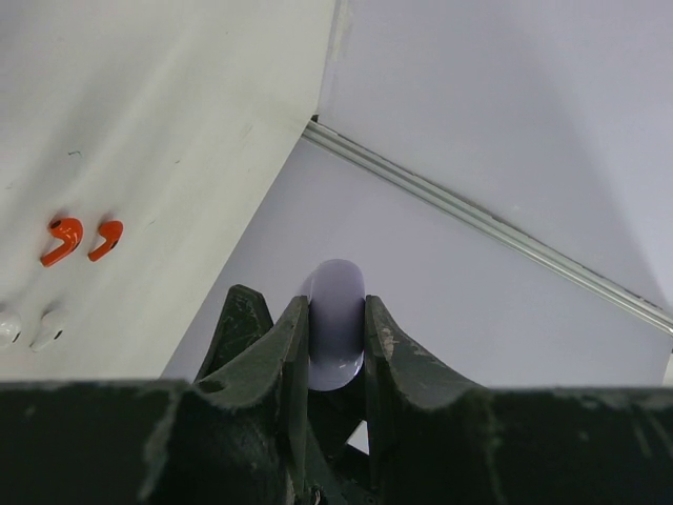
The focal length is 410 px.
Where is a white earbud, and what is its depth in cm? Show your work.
Pixel: (55, 320)
Opposite edges: (41, 349), (59, 310)
Span in the image = sqrt((59 - 41)^2 + (349 - 310)^2) = 43 px
Actual span: about 2.7 cm
Depth = focal length * actual span / span in the image = 410 * 2.7 / 43 = 25.7 cm
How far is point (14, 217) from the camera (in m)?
0.197
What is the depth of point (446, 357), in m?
0.794
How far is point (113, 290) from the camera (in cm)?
34.2
